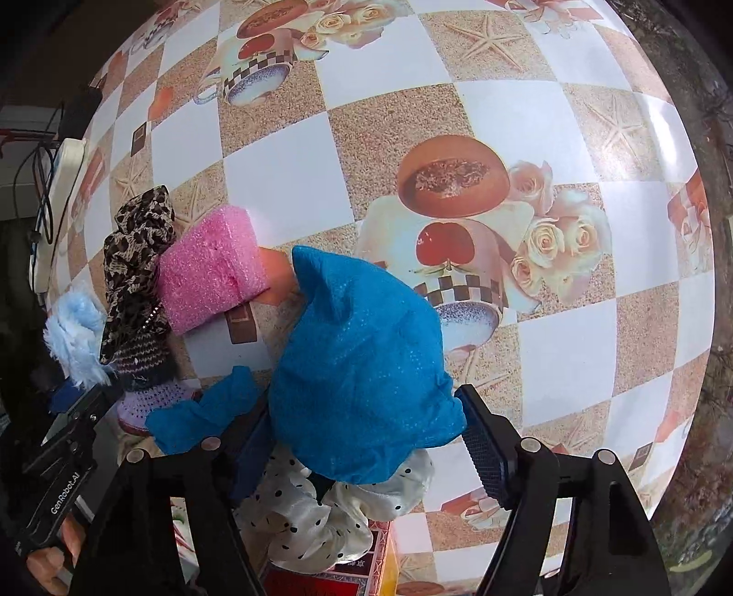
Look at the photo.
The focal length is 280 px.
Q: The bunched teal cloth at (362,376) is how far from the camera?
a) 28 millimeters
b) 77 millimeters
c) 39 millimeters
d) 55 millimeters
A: b
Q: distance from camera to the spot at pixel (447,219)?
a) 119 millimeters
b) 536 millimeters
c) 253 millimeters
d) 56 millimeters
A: a
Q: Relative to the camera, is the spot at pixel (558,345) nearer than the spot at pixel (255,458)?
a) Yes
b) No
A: b
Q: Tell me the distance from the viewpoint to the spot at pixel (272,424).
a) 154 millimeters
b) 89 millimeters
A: b
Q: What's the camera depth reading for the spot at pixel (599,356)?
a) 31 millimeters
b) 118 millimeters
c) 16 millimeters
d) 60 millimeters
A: b
